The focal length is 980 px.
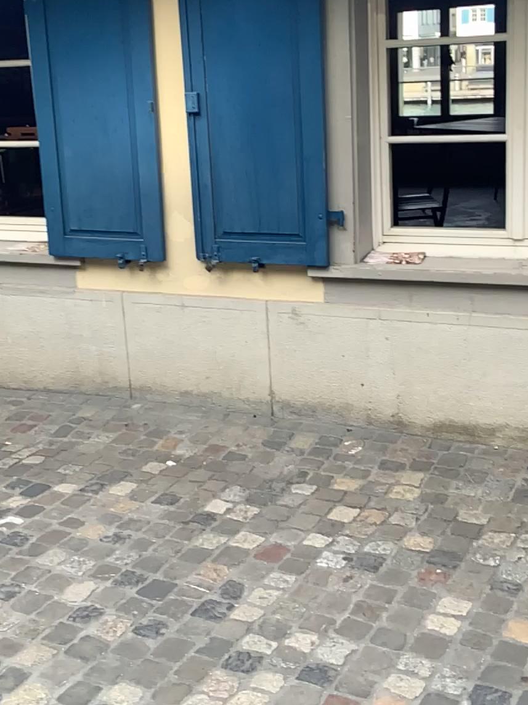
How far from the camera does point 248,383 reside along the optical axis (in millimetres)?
4120

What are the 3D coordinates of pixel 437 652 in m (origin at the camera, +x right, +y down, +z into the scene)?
(0.44, 0.75, 2.54)

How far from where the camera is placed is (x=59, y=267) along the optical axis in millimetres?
4326

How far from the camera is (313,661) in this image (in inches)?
99.7

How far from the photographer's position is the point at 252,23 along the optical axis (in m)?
3.61

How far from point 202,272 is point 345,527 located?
4.32ft

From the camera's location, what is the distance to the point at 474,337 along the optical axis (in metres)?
3.66

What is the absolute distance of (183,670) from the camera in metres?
2.53

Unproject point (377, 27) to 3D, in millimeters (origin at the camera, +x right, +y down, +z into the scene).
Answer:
(428, -1215, 3598)

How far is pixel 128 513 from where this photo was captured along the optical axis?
3.36 meters

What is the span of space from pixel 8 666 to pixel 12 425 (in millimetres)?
1717

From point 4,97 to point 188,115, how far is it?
3.75ft

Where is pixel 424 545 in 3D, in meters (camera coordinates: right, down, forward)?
(0.49, 0.59, 3.06)

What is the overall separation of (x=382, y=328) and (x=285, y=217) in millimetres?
571

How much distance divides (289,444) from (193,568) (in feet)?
3.01

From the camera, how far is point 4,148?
4.57 metres

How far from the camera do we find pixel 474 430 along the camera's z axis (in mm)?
3757

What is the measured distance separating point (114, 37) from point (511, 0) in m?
1.56
